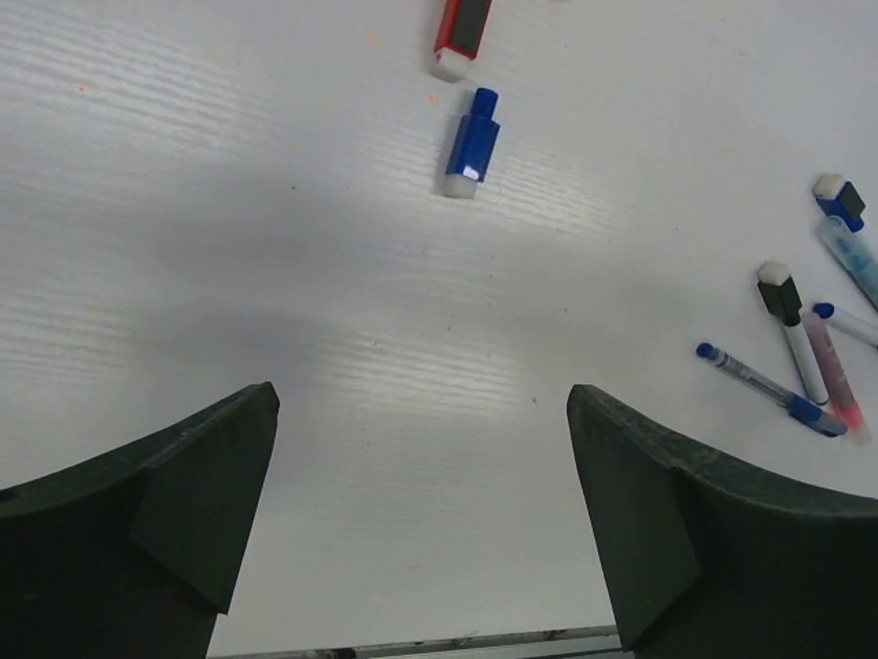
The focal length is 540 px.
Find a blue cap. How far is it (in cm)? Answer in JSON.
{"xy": [825, 309], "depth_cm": 30.6}
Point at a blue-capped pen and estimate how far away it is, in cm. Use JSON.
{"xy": [803, 411], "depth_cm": 31.9}
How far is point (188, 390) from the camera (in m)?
0.19
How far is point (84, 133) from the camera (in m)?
0.16
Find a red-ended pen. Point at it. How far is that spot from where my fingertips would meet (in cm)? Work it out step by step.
Where the fingertips would meet: at (421, 395), depth ≈ 14.9 cm
Red-ended pen: at (458, 37), depth ≈ 18.6 cm
Forward = object depth - fingertip depth = 18.6 - 14.9 = 3.7 cm
Right of the fingertips ≈ 1.1 cm
Down from the fingertips ≈ -12.0 cm
Straight-line distance = sqrt(forward^2 + right^2 + down^2) = sqrt(3.7^2 + 1.1^2 + (-12.0)^2) = 12.6 cm
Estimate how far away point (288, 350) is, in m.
0.20
